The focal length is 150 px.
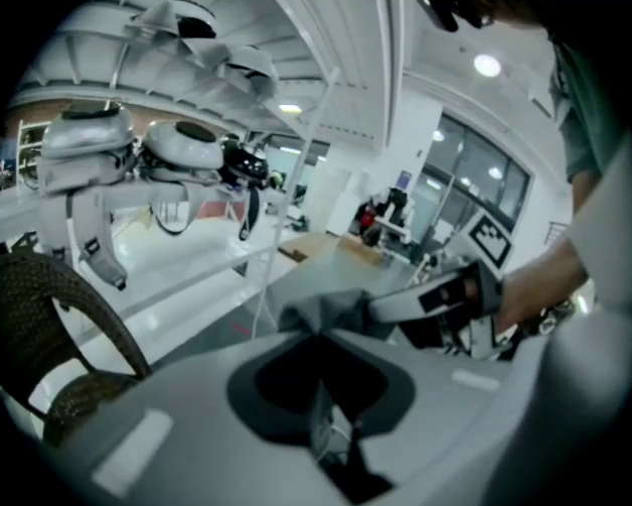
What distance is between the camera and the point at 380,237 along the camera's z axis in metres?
2.91

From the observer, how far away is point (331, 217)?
12.110 ft

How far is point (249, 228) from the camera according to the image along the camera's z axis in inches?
26.35

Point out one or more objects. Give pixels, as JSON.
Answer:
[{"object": "garment", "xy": [325, 308]}]

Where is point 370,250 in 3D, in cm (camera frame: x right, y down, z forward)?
(100.5, -4.8, 267.7)

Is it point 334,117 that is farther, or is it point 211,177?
point 334,117

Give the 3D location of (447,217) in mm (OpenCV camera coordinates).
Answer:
(3504, -966, 3247)

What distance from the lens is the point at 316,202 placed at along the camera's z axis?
12.166 ft

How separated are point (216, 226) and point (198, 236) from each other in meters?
0.24

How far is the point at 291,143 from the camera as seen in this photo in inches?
164.21

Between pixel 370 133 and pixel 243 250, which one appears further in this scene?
pixel 370 133

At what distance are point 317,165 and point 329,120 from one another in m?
1.17

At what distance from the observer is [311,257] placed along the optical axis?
217.2 centimetres

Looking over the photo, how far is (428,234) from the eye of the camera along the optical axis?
3513 millimetres

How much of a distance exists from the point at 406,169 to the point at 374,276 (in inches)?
112.96

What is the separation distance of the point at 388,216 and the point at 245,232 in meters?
3.36

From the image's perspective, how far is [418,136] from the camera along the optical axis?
9.008ft
